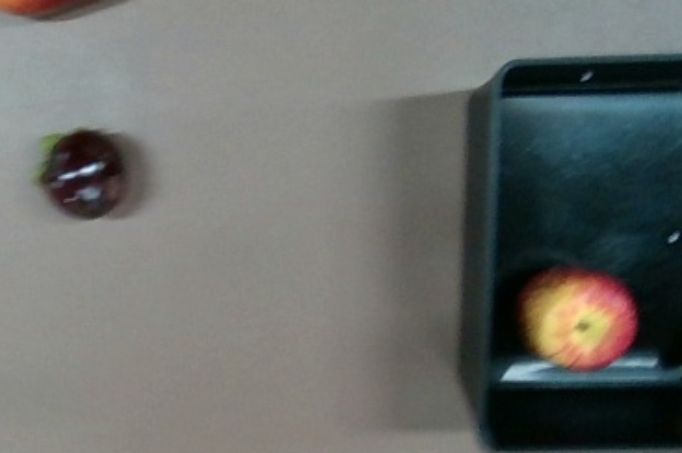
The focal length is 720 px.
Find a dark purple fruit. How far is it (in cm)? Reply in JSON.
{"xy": [82, 175], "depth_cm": 48.4}
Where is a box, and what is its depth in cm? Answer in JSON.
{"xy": [606, 166], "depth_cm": 51.0}
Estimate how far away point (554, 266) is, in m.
0.530
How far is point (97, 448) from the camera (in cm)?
58.9
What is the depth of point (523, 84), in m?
0.479
